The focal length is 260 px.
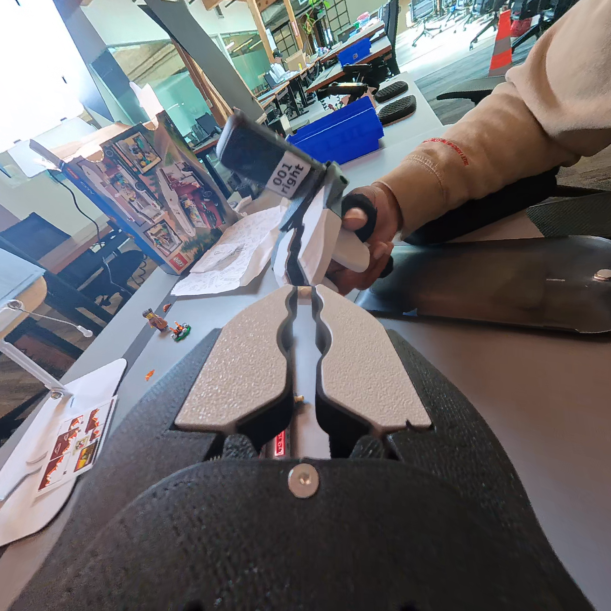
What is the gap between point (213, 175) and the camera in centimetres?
282.6

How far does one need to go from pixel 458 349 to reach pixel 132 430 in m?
0.235

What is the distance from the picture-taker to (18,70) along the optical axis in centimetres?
46.4

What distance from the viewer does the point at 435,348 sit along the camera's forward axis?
22.9cm

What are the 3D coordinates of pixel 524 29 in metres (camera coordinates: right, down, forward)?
(2.350, -2.968, 2.753)

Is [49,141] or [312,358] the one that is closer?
[312,358]

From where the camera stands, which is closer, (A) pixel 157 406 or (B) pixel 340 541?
(B) pixel 340 541

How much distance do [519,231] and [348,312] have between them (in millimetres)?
288

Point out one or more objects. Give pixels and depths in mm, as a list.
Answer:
- minifigure (155, 319): 430 mm
- tiny green-and-orange build (181, 330): 410 mm
- sticker sheet (74, 443): 328 mm

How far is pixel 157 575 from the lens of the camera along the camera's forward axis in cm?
3.9

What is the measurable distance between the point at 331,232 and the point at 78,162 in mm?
526

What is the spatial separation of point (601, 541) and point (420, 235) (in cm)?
29.2

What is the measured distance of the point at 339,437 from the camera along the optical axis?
0.243ft

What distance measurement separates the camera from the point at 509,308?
215 millimetres

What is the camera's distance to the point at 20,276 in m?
0.337

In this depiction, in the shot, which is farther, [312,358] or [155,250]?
[155,250]

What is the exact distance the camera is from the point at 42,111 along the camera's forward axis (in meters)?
0.531

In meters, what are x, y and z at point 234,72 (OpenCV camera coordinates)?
(-0.301, -0.981, 1.079)
